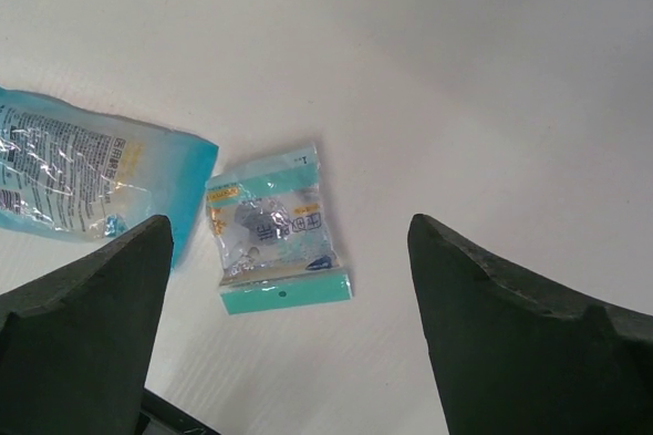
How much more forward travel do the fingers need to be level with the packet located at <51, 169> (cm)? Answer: 9.3
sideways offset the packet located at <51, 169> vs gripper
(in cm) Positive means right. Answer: -13.9
